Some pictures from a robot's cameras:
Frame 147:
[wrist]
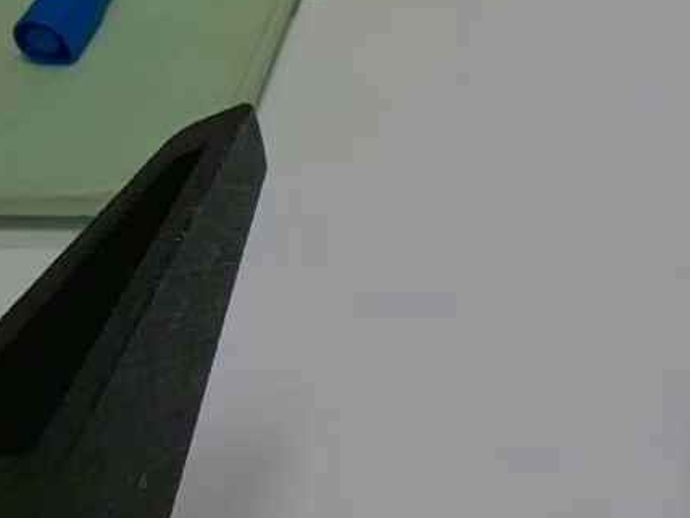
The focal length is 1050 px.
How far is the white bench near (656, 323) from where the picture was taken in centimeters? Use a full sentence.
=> In camera coordinates, the white bench near (656, 323) has a depth of 23.1 cm.
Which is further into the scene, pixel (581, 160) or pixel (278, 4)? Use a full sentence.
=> Between pixel (278, 4) and pixel (581, 160), the one that lies farther from the camera is pixel (278, 4).
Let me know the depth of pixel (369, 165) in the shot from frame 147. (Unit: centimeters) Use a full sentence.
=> Measured from the camera, pixel (369, 165) in the shot from frame 147 is 28.2 cm away.
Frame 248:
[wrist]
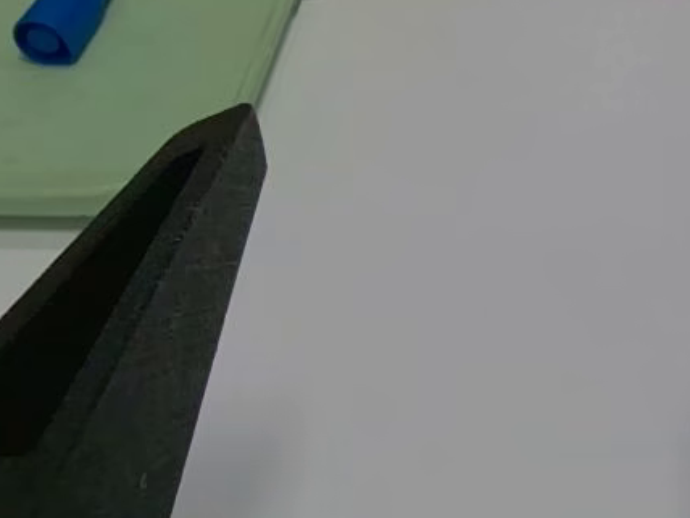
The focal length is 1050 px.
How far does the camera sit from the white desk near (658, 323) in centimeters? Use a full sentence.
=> The z-distance from the camera to the white desk near (658, 323) is 23.1 cm.
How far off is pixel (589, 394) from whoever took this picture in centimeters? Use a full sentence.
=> Relative to the camera, pixel (589, 394) sits at a depth of 22.1 cm.
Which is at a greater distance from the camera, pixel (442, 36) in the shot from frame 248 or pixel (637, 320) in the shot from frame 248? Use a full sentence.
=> Out of pixel (442, 36) in the shot from frame 248 and pixel (637, 320) in the shot from frame 248, the one further from the camera is pixel (442, 36) in the shot from frame 248.
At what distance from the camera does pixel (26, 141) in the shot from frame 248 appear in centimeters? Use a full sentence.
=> Along the camera's viewing axis, pixel (26, 141) in the shot from frame 248 is 30.5 cm out.
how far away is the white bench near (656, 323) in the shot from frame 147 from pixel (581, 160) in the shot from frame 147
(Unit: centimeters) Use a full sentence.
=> Between pixel (581, 160) in the shot from frame 147 and the white bench near (656, 323) in the shot from frame 147, the distance is 5.8 cm.
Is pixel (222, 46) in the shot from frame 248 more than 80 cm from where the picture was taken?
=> no
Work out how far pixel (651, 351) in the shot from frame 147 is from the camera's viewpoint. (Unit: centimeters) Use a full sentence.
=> Pixel (651, 351) in the shot from frame 147 lies at roughly 22.6 cm from the camera.
